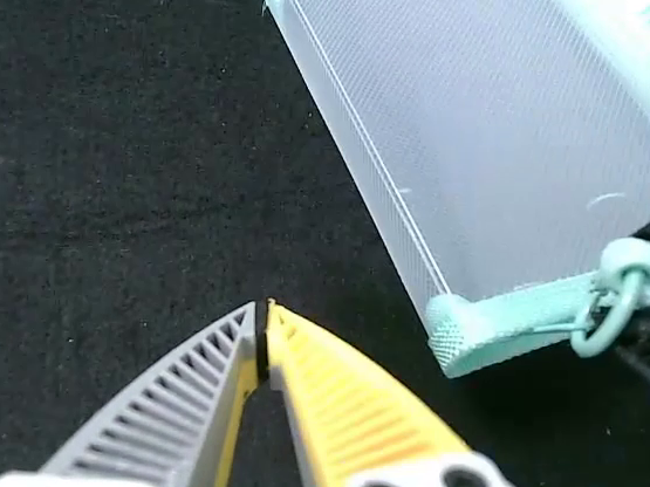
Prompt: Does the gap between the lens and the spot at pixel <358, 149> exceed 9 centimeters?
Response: yes

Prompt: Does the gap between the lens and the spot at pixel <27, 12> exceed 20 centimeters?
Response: yes

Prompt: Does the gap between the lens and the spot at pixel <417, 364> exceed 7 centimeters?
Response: yes

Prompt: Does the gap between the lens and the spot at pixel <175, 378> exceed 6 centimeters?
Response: yes

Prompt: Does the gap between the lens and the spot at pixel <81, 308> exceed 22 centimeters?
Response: no

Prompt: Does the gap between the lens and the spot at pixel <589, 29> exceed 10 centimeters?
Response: yes

